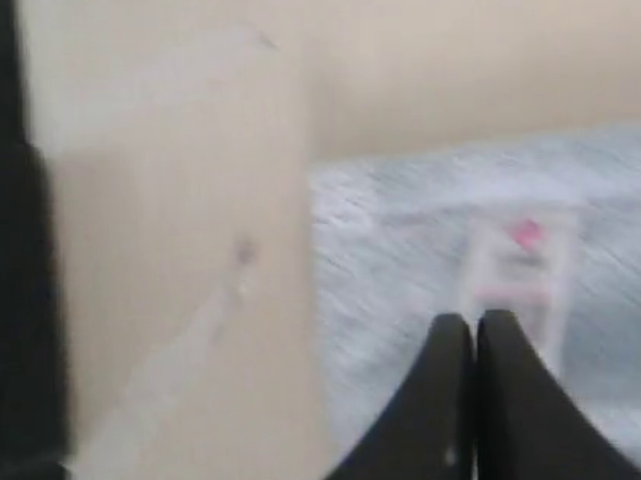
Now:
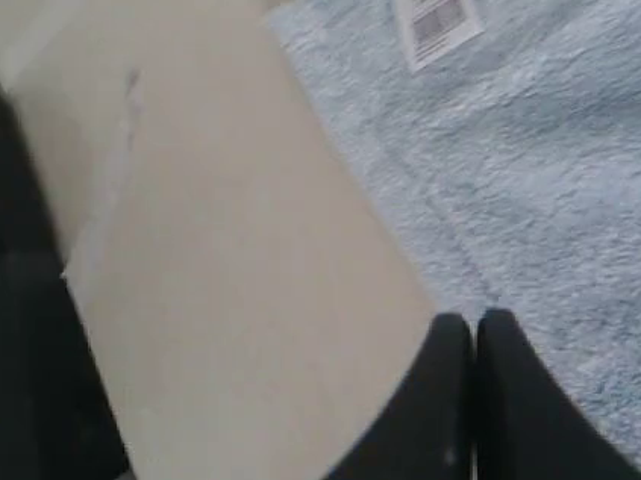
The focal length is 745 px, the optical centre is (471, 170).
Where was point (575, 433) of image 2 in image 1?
on the gripper
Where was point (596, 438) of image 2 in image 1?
on the gripper
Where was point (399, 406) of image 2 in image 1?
on the gripper
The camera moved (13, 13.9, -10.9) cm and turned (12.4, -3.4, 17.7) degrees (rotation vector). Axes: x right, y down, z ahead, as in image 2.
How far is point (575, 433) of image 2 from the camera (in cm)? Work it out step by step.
Same point in image 1: it moves with the camera, so can't triangulate
Depth ≈ 8.2 cm
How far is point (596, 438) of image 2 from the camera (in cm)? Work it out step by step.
Same point in image 1: it moves with the camera, so can't triangulate
Depth ≈ 8.2 cm
